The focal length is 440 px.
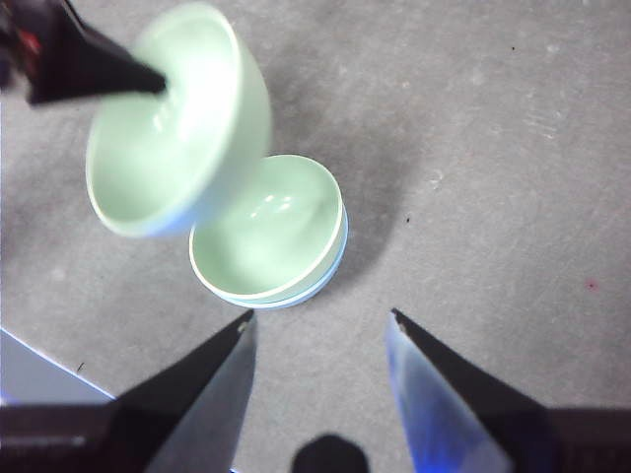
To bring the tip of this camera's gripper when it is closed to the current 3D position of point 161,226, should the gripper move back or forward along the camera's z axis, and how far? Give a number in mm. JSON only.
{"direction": "forward", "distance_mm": 126}

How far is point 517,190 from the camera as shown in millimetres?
411

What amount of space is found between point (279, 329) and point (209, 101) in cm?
19.9

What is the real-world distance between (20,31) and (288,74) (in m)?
0.317

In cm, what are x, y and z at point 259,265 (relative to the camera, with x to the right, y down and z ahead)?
(-5.7, 2.7, 39.9)

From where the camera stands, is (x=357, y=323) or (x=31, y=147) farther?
(x=31, y=147)

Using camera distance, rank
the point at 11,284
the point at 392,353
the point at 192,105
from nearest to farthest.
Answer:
the point at 392,353
the point at 192,105
the point at 11,284

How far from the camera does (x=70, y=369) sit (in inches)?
15.94

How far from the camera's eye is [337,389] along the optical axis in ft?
1.191

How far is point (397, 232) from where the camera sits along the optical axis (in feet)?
1.353

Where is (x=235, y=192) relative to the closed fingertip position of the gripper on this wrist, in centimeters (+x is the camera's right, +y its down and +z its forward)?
(-5.3, -5.2, 13.4)

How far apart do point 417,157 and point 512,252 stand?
0.426 ft

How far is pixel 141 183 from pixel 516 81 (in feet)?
1.261

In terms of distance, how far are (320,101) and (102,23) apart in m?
0.360

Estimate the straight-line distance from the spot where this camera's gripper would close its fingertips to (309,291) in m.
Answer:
0.223

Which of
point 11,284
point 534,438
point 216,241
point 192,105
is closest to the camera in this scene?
point 534,438

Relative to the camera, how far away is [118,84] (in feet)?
0.924

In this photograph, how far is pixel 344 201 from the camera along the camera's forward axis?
436mm

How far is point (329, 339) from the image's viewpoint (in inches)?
14.99

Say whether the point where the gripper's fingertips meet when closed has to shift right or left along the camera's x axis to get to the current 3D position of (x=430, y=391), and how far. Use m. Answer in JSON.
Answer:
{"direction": "right", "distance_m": 0.023}

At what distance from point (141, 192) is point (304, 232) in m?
0.152

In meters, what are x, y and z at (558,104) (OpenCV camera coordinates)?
(0.234, -0.130, 0.445)

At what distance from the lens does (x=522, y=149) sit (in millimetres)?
429

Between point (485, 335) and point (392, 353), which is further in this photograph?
point (485, 335)

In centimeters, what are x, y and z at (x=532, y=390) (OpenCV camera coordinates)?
(15.9, 11.8, 34.0)

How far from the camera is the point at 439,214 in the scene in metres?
0.413

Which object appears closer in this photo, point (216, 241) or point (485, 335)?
point (485, 335)
